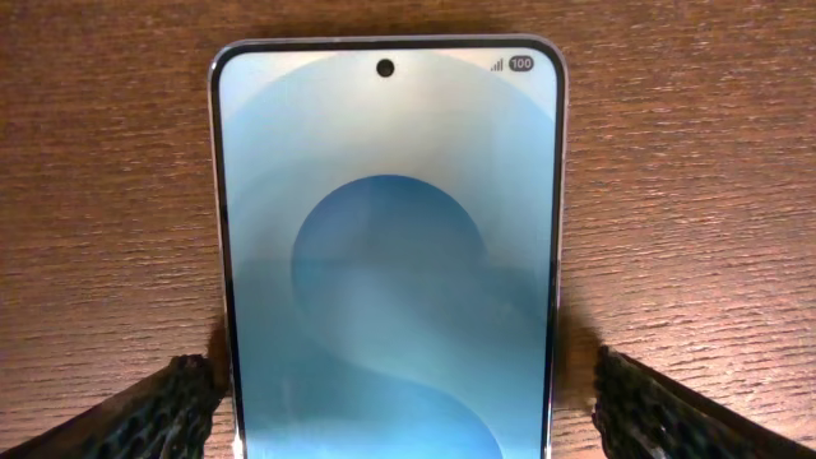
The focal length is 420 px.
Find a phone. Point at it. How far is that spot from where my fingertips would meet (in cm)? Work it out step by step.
Where the fingertips would meet: pixel (404, 376), depth ~ 9.5 cm
Phone: pixel (389, 134), depth ~ 8.2 cm
Ahead = object depth - fingertip depth = 8.2 - 9.5 = -1.3 cm
Right of the fingertips ~ -0.3 cm
Down from the fingertips ~ -5.3 cm
Straight-line distance = sqrt(ahead**2 + right**2 + down**2) = sqrt((-1.3)**2 + (-0.3)**2 + (-5.3)**2) = 5.5 cm
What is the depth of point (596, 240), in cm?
9.4
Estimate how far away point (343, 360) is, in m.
0.090
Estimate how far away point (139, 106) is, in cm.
9.1
